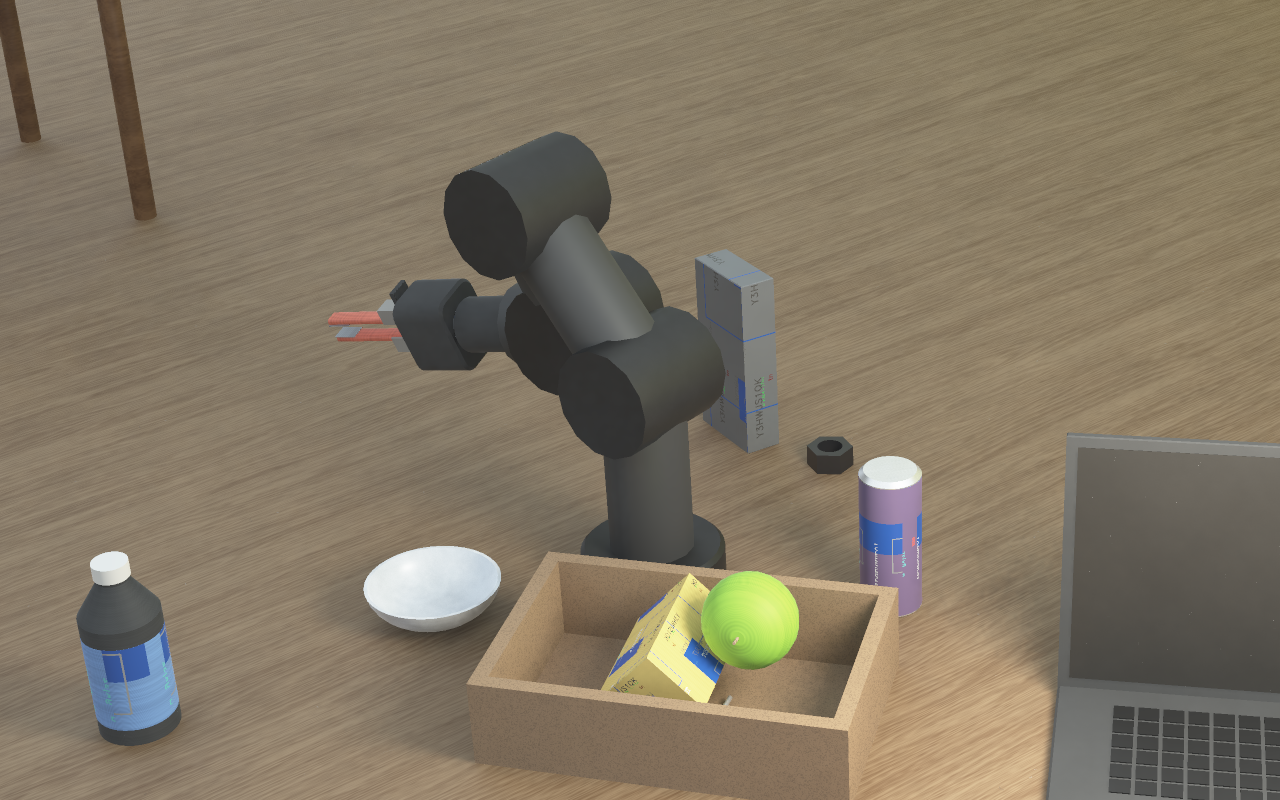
The can seen at (891, 528): how wide? Give it in metres.

0.05

How wide do my fingers need to spread to hold the bottle seen at (127, 656)? Give it in metres.

0.07

I'm curious how long the can seen at (891, 528) is. Give it in metres.

0.11

the box seen at (743, 347) or the bottle seen at (127, 656) nearer to camera

bottle

Could you tell me how long the bottle seen at (127, 656) is in the real world? Give it in metres.

0.16

